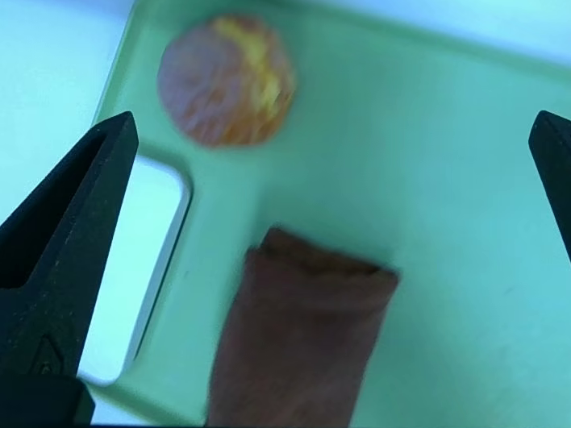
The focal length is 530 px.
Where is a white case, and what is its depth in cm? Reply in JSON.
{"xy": [134, 261], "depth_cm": 30.7}
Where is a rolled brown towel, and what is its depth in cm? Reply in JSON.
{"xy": [298, 334], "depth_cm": 24.1}
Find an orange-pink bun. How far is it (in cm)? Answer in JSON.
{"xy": [227, 80], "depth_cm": 27.4}
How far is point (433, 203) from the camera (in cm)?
29.7
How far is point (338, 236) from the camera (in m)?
0.306
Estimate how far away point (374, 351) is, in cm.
29.3
